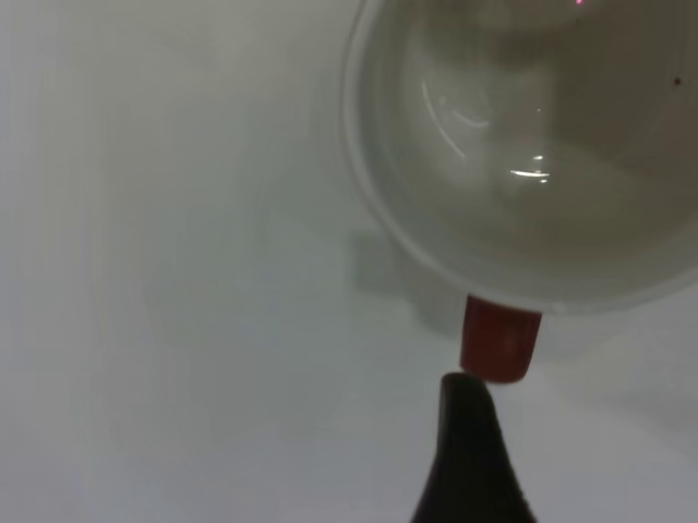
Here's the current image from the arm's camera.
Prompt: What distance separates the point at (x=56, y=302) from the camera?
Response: 299 millimeters

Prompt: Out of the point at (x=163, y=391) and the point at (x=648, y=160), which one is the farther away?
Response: The point at (x=163, y=391)

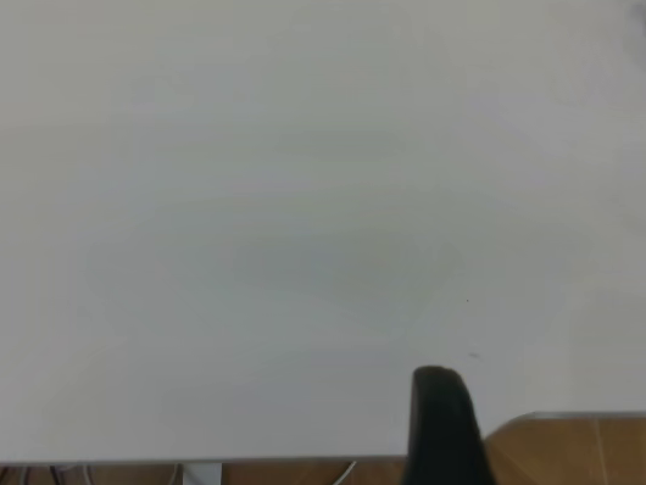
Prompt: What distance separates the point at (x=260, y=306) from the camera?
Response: 488 millimeters

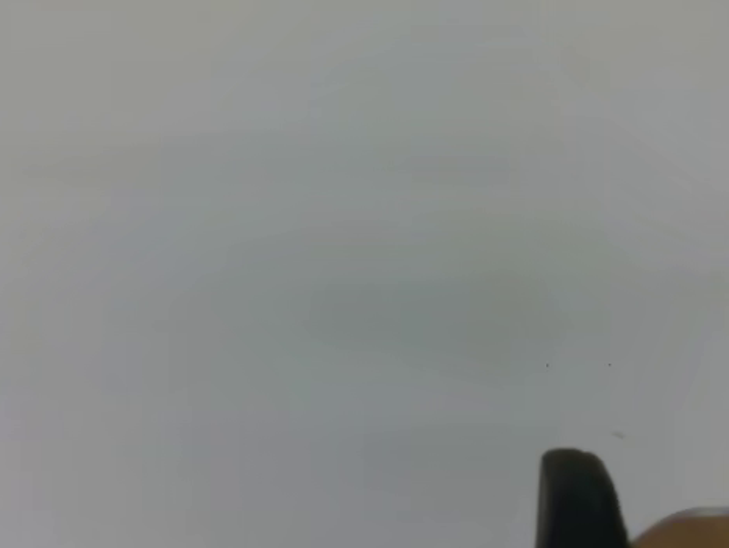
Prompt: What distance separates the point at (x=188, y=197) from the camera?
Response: 539 millimeters

